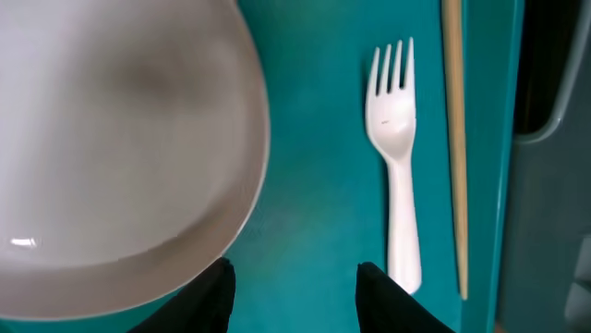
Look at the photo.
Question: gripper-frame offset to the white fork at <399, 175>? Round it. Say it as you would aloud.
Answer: five centimetres right, zero centimetres up and seven centimetres forward

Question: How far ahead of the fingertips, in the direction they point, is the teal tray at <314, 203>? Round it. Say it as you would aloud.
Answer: seven centimetres

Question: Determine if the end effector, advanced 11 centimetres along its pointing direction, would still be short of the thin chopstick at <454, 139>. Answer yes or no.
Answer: no

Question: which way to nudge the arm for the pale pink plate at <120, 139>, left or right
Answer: left

